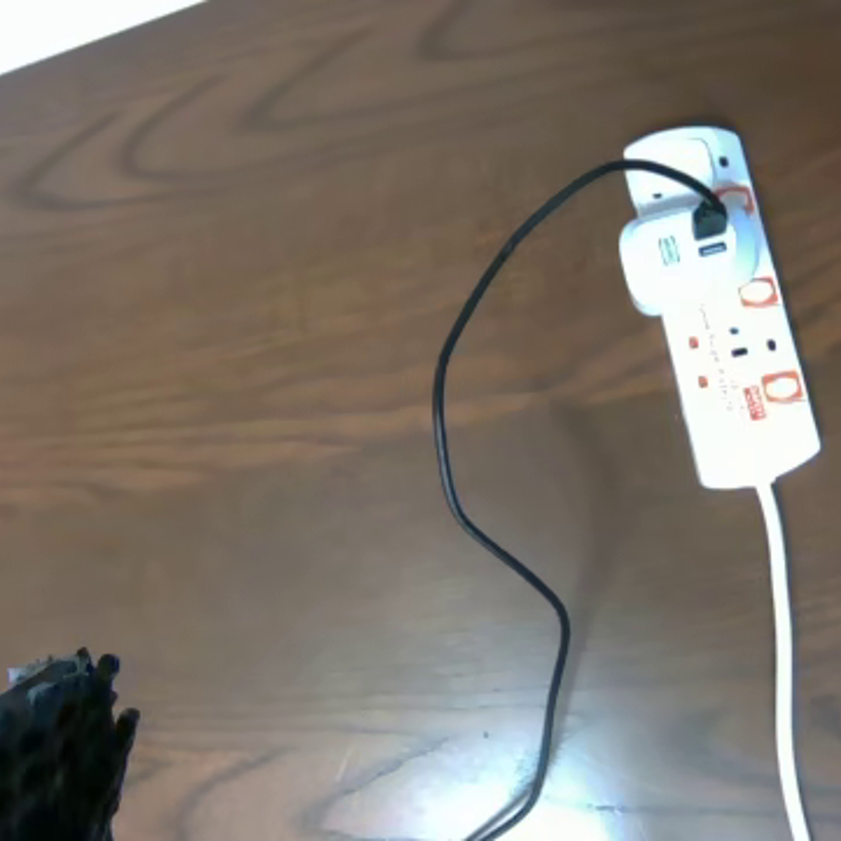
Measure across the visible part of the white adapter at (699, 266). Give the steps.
Real span ≈ 20.7 cm
Opposite edges: (661, 131), (761, 484)
Span in the image = √((761 − 661)² + (484 − 131)²) = 367 px
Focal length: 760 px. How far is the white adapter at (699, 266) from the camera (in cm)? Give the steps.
Distance from the camera = focal length × real span / span in the image = 760 × 20.7 / 367 = 42.9 cm
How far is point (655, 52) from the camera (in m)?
0.471
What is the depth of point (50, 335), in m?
0.556
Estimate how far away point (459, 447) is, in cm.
47.2
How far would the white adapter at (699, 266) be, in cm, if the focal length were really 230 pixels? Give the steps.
Distance from the camera = focal length × real span / span in the image = 230 × 20.7 / 367 = 13.0 cm
